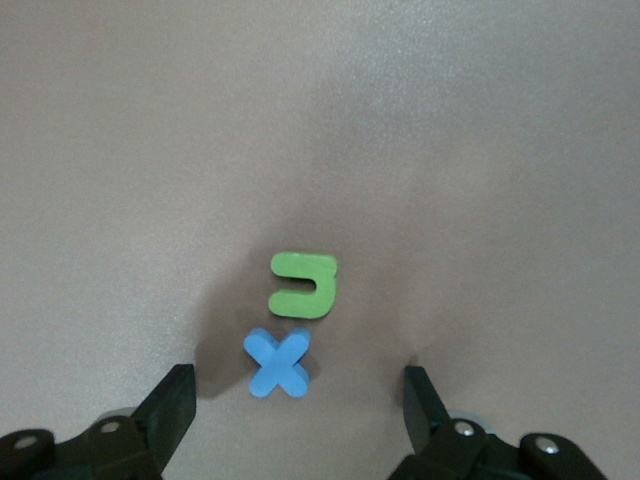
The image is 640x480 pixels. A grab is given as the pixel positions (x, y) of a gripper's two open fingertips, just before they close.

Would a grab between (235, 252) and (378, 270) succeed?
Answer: Yes

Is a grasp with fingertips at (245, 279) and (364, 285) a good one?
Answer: Yes

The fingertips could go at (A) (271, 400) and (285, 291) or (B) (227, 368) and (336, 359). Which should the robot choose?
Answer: B

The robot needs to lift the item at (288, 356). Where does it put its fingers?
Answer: [[186, 349], [373, 356]]

